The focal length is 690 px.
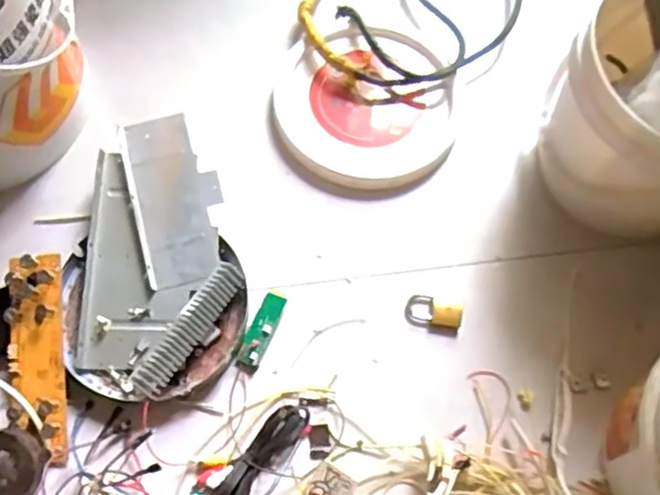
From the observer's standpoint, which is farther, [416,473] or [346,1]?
[346,1]

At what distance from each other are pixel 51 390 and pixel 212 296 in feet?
0.59

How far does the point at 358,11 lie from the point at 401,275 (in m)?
0.37

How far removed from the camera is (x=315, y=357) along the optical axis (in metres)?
0.72

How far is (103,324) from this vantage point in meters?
0.70

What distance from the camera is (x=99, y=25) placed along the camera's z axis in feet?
2.87

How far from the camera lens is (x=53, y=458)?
2.173 feet

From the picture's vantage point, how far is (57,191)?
2.587 ft

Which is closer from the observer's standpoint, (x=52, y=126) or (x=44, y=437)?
(x=44, y=437)

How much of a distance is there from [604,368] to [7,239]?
26.03 inches

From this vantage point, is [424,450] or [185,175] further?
[185,175]

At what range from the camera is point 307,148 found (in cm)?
78.9

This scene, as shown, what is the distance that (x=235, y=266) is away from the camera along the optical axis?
73.9cm

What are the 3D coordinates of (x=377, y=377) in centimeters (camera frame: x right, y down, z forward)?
(4.9, 13.4, 71.2)

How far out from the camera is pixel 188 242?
736mm

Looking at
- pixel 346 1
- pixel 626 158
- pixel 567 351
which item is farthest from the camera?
pixel 346 1

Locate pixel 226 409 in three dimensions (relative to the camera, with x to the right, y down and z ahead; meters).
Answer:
(-0.104, 0.164, 0.697)

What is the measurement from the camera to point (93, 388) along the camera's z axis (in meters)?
0.69

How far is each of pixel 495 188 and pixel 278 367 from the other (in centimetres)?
32.1

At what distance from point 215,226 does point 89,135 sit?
0.675 ft

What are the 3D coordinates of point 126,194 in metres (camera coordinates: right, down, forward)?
(-0.220, -0.057, 0.746)

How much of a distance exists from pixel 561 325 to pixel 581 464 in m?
0.14

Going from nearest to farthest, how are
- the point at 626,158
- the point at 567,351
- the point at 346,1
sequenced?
1. the point at 626,158
2. the point at 567,351
3. the point at 346,1
